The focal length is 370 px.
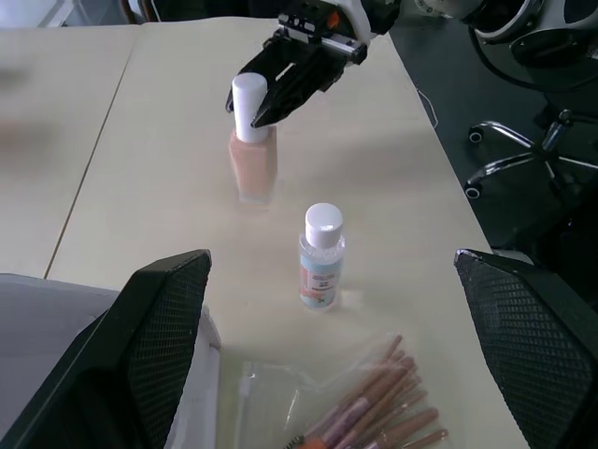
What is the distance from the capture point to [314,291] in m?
0.264

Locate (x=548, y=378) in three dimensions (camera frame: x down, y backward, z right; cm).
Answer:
(2.7, -6.5, 4.4)

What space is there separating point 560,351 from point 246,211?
30.3 cm

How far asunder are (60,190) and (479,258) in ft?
1.328

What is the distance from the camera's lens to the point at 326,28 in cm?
25.8

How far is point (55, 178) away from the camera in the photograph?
0.381 m

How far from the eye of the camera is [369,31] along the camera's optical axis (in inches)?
10.98

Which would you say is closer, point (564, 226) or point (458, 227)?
point (458, 227)

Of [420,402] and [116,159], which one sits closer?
[420,402]

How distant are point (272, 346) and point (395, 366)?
8.9cm

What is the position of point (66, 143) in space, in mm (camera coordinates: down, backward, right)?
(-91, -415, -263)

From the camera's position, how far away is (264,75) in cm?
26.7

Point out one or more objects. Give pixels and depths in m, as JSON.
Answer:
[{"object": "white cap", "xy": [324, 224], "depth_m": 0.220}]

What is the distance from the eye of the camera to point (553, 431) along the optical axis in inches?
2.50

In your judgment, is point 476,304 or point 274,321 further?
point 274,321

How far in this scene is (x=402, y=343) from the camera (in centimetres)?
27.2

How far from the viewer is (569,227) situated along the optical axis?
81.7 centimetres

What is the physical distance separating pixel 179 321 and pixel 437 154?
37.4cm
